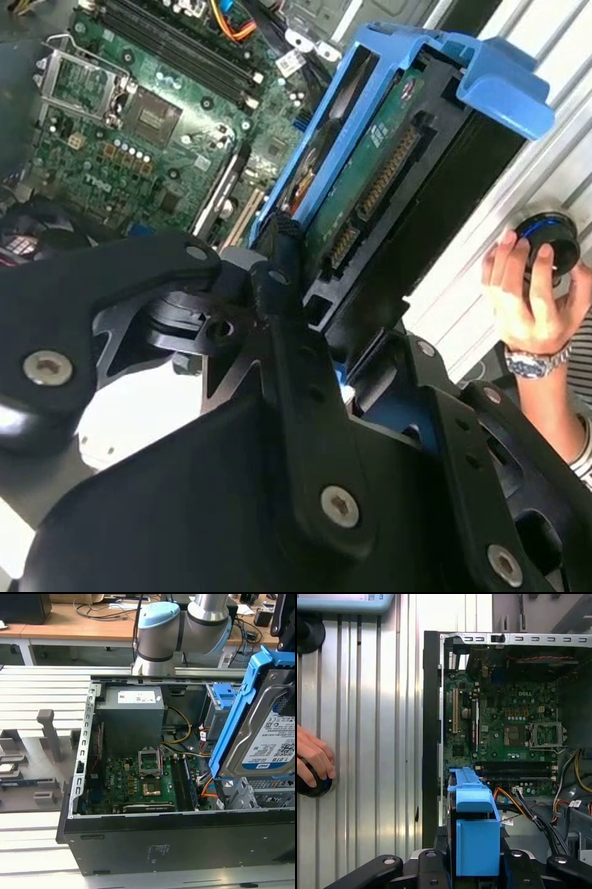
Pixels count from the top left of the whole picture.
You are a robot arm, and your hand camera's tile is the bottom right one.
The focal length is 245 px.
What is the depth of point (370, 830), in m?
0.490
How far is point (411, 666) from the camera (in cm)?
50.1
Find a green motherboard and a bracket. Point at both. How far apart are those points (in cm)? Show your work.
Green motherboard: pixel (510, 725), depth ≈ 48.0 cm
Bracket: pixel (473, 830), depth ≈ 11.4 cm
Difference across the image ≈ 12.8 cm
Depth difference = 48.0 - 11.4 = 36.6 cm
Straight-line distance = √(difference across the image² + depth difference²) = √(12.8² + 36.6²) = 38.8 cm
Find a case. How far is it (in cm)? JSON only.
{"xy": [431, 717], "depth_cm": 32.1}
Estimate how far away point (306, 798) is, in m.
0.488
